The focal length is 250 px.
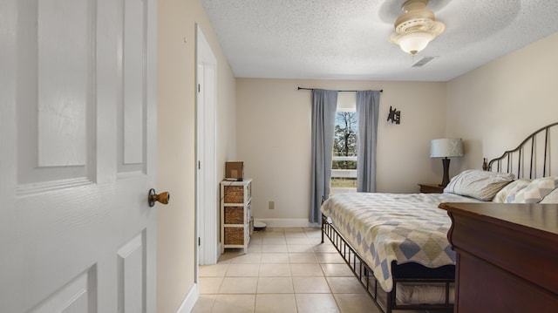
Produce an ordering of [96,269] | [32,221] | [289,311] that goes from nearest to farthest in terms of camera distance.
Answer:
[32,221], [96,269], [289,311]

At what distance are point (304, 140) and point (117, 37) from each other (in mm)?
3609

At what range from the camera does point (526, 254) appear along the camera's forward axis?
62 cm

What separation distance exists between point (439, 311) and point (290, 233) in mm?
2247

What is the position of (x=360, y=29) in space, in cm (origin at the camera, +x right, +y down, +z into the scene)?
(83, -129, 258)

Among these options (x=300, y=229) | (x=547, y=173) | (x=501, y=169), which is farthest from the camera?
(x=300, y=229)

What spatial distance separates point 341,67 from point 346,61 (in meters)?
0.23

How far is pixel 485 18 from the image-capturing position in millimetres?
2357

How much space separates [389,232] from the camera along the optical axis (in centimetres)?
167

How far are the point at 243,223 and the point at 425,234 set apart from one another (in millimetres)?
1999

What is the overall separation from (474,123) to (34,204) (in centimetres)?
463

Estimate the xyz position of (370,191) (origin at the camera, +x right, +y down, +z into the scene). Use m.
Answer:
(1.50, 0.57, 4.18)

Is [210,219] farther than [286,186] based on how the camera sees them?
No

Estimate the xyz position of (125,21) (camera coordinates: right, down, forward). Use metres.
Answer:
(-0.48, -0.43, 0.80)

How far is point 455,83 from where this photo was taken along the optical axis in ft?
13.5

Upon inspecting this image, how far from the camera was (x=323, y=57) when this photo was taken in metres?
3.31

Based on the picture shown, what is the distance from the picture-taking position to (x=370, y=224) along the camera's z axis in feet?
6.08

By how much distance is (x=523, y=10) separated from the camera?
7.32 ft

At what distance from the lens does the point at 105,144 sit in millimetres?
687

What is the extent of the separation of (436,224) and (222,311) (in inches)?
66.6

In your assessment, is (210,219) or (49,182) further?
(210,219)

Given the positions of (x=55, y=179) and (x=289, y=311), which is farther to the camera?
(x=289, y=311)

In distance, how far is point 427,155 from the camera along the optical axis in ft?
14.1
